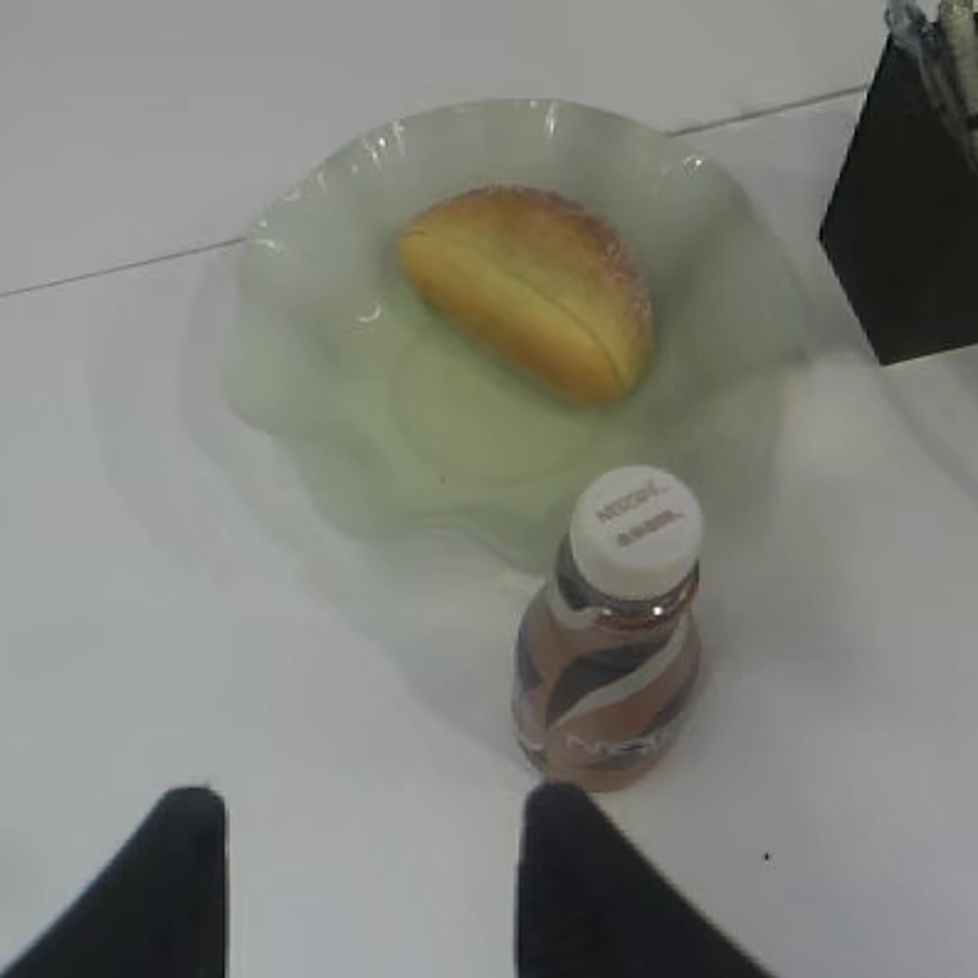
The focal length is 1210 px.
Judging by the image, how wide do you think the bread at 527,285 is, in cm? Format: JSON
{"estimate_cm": 6.5}
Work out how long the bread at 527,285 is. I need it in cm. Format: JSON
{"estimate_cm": 11.1}
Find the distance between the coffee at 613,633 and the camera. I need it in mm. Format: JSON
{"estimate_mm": 325}
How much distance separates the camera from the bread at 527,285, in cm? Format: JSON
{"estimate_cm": 47.0}
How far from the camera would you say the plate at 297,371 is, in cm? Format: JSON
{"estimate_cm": 49.3}
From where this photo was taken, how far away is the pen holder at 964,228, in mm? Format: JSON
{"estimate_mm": 429}
